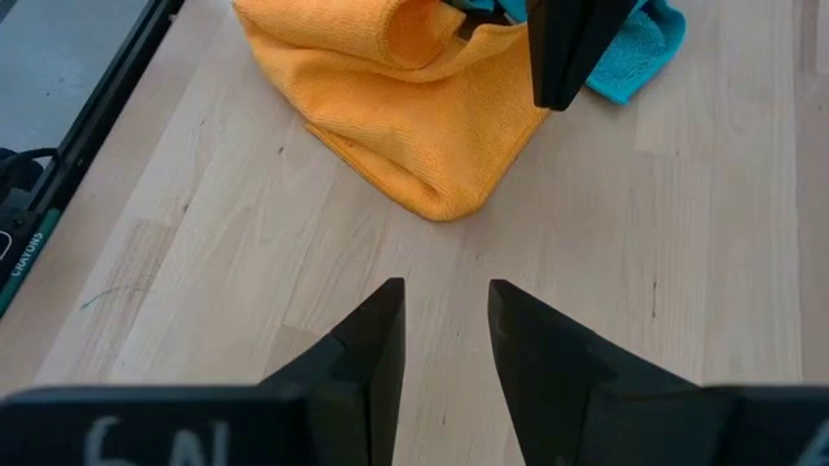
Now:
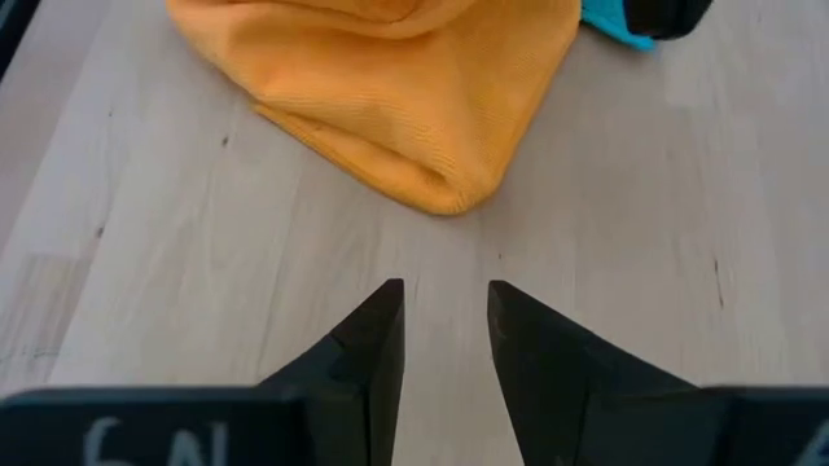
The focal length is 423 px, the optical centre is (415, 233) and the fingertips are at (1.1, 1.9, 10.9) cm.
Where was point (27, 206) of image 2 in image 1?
[139, 184]
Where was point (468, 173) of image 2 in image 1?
[458, 190]
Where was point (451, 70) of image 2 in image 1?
[457, 109]
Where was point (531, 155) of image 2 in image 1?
[515, 181]
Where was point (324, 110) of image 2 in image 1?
[355, 132]
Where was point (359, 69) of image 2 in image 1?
[386, 103]
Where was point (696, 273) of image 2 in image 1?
[637, 289]
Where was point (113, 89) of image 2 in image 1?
[206, 104]
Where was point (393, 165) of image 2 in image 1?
[402, 178]
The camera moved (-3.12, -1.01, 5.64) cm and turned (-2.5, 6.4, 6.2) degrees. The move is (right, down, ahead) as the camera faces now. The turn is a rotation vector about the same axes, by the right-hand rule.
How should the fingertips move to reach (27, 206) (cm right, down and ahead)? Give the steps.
Same point in image 1: (139, 184)
Lens distortion: small
Without the rotation = (139, 184) rotated by (2.5, -6.4, -6.2) degrees = (59, 196)
Shift in x = 59 - 27 = 32 px
Pixels from centre = 59 - 415 = -356 px
Depth = (focal length · move right - pixels from centre · move ahead) / shift = (423 · (-3.12) - (-356) · 5.64) / 32 = (-1319.76 - (-2007.84)) / 32 = 688.08 / 32 = 21.5 cm
Right of the camera ≈ -19.9 cm
Down from the camera ≈ -1.4 cm
From the fingertips = (right, down, depth) - fingertips = (-19.9, -1.4, 21.5) - (1.1, 1.9, 10.9) = (-21.0, -3.3, 10.6) cm
Between the fingers? no
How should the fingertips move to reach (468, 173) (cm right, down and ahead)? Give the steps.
Same point in image 1: (458, 190)
Lens distortion: small
Without the rotation = (458, 190) rotated by (2.5, -6.4, -6.2) degrees = (405, 170)
Shift in x = 405 - 468 = -63 px
Pixels from centre = 405 - 415 = -10 px
Depth = (focal length · move right - pixels from centre · move ahead) / shift = (423 · (-3.12) - (-10) · 5.64) / (-63) = (-1319.76 - (-56.4)) / (-63) = -1263.36 / (-63) = 20.1 cm
Right of the camera = (x - centre x) · depth / focal length = (468 - 415) · 20.1 / 423 = 2.5 cm
Down from the camera = (y - centre y) · depth / focal length = (173 - 233) · 20.1 / 423 = -2.9 cm
From the fingertips = (right, down, depth) - fingertips = (2.5, -2.9, 20.1) - (1.1, 1.9, 10.9) = (1.4, -4.8, 9.2) cm
Between the fingers? no
